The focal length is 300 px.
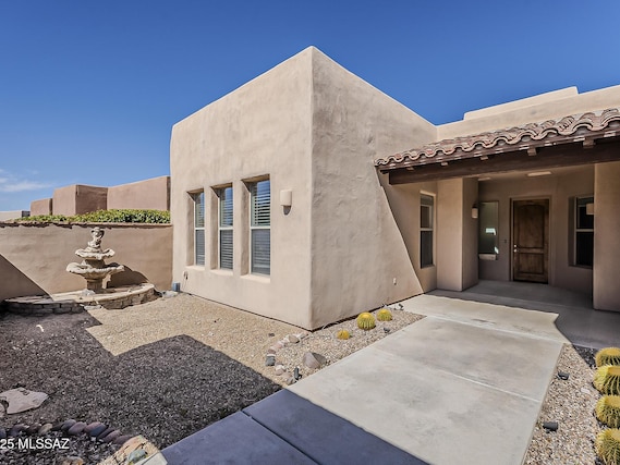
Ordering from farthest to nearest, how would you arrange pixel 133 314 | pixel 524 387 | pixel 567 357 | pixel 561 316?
1. pixel 133 314
2. pixel 561 316
3. pixel 567 357
4. pixel 524 387

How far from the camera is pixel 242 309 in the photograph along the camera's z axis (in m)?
7.76

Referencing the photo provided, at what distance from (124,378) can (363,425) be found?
11.1 feet

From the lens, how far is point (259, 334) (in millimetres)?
6017

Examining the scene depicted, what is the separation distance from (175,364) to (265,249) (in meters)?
3.12

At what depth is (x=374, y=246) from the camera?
23.3ft

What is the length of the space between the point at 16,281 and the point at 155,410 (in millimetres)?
7586

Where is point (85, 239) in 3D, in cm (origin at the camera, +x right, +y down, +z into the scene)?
(-673, 19, 942)

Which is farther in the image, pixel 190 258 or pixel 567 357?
pixel 190 258

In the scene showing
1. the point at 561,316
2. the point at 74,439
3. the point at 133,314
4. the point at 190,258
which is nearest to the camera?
the point at 74,439

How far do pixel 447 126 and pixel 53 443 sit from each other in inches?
446

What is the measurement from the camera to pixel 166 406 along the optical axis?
3572 mm

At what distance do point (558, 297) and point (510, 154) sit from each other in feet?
16.6

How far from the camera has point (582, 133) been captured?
475 centimetres

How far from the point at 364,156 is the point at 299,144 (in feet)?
5.68

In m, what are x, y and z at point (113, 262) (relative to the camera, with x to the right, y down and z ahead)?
(-6.02, 0.93, 9.60)

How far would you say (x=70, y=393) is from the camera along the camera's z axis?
3.94 m

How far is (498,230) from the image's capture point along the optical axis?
34.9ft

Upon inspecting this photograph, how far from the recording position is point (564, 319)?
6.31 metres

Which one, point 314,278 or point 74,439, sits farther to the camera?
point 314,278

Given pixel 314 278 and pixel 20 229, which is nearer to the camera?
pixel 314 278

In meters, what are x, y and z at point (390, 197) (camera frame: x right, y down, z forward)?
(2.07, -0.89, 7.65)

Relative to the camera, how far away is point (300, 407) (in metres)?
3.31
